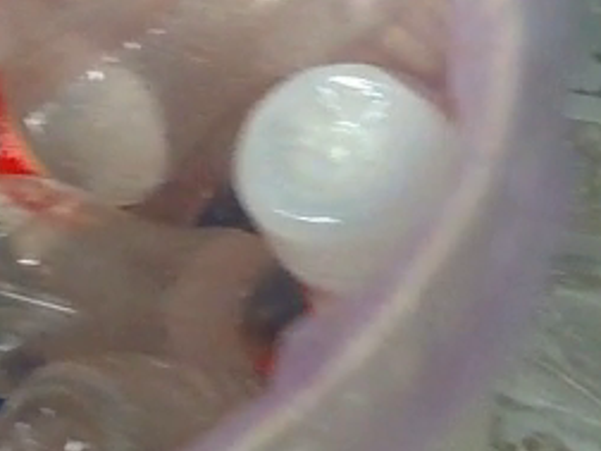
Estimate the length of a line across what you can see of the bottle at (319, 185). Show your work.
Actual size ≈ 5.1 cm
Edges: (267, 238), (414, 92)
Apparent size = √((414 - 267)² + (238 - 92)²) = 207 px
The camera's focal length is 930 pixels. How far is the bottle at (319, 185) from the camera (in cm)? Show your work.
Depth = focal length × actual size / apparent size = 930 × 5.1 / 207 = 22.9 cm
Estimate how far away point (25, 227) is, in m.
0.257
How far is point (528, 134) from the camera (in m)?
0.183
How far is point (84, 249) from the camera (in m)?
0.264
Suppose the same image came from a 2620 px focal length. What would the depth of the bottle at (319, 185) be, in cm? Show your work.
Depth = focal length × actual size / apparent size = 2620 × 5.1 / 207 = 64.6 cm
